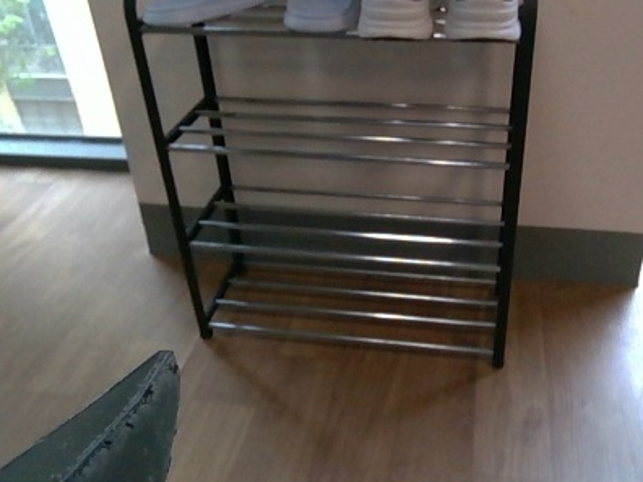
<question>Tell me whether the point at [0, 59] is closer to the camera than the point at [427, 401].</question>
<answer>No.</answer>
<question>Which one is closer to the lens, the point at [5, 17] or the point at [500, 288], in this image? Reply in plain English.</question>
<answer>The point at [500, 288] is closer.</answer>
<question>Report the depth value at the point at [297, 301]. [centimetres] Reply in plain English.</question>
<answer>Close to 116.2 cm.</answer>
